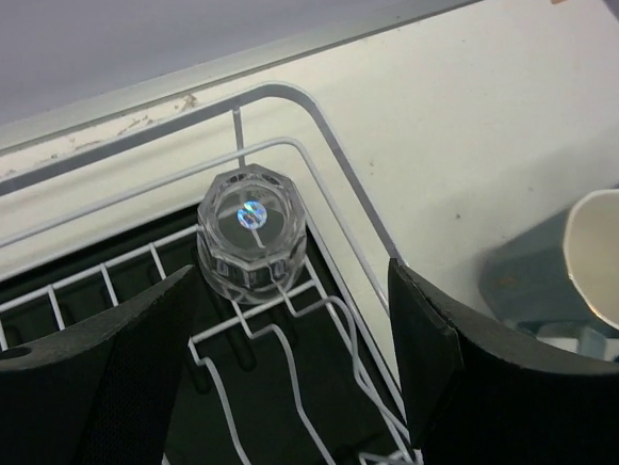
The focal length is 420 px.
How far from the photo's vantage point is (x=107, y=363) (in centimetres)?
9.1

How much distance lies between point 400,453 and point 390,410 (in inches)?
0.93

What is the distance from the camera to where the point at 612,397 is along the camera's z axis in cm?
3.7

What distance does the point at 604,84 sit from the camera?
404 mm

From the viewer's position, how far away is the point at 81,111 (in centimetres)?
33.3

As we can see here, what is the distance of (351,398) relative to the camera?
0.245 m

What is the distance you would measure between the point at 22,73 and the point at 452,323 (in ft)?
1.122

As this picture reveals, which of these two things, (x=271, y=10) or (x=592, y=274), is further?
(x=271, y=10)

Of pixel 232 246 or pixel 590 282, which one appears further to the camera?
pixel 590 282

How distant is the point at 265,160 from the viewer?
0.334 m

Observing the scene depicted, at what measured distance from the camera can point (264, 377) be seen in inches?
9.66

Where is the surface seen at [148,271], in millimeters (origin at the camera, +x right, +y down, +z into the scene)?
(-96, 23, 249)

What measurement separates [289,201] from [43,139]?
0.798 ft

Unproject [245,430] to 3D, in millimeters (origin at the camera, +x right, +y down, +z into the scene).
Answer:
(-36, 113, 238)

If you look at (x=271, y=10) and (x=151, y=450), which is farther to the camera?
(x=271, y=10)

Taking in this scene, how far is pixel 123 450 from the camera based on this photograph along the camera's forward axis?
0.096 m

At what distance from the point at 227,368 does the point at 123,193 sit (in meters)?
0.151
